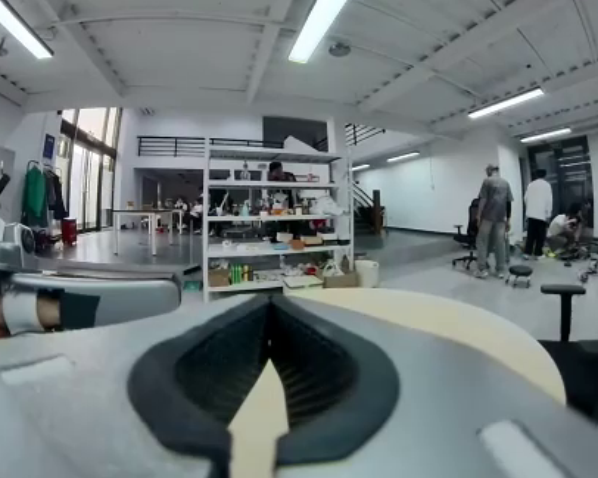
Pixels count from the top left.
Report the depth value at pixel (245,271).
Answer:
about 2.76 metres
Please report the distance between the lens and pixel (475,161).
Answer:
about 4.16 metres
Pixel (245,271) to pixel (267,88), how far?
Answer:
about 2.63 metres
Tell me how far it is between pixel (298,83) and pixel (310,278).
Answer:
about 2.70 metres
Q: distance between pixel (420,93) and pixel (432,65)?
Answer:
about 1.04 metres
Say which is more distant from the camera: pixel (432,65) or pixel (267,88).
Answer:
pixel (267,88)
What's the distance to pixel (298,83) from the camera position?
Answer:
about 2.61 metres
